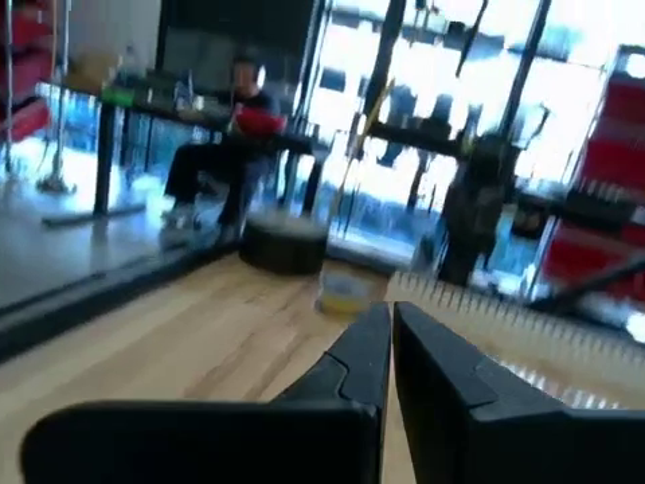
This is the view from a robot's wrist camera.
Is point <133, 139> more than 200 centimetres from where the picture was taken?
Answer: yes
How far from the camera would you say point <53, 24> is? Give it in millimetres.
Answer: about 3199 millimetres
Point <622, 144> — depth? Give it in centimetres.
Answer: about 306.8 centimetres
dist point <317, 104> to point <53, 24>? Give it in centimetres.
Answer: about 198.3 centimetres
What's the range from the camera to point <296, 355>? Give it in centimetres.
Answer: about 49.0 centimetres
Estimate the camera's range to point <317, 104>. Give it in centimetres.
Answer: about 296.8 centimetres
